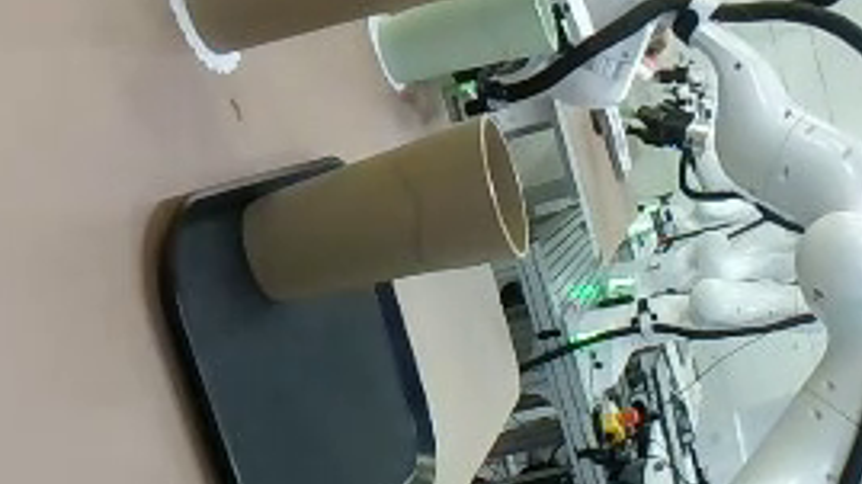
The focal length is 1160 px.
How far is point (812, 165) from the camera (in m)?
1.296
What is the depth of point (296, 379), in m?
0.707
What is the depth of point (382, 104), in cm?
103.3
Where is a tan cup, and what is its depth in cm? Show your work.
Location: (434, 203)
Edges: (367, 157), (397, 278)
Apparent size = √((397 − 367)² + (278 − 157)²) = 125 px
Physical size ≈ 7.2 cm
Distance = focal length × physical size / apparent size = 1160 × 7.2 / 125 = 66.8 cm
